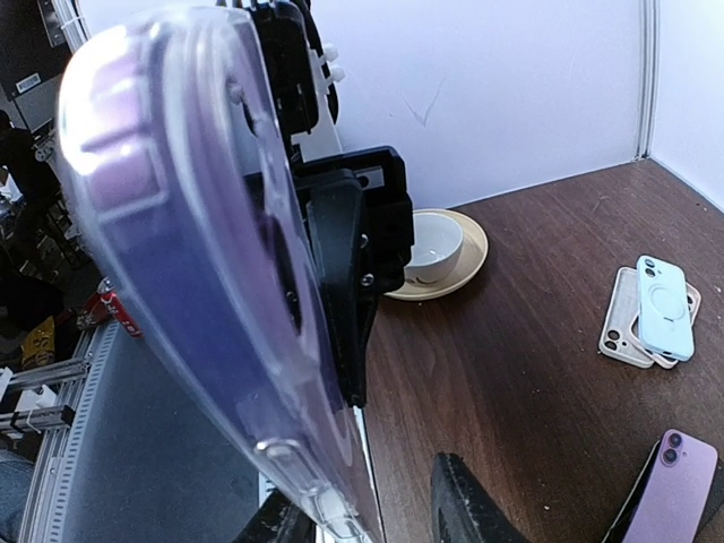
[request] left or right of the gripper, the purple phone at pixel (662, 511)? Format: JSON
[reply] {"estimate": "right"}
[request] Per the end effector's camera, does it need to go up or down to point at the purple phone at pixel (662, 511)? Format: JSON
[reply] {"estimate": "down"}
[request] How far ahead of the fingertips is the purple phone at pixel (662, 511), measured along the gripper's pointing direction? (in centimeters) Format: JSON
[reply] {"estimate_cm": 5.5}
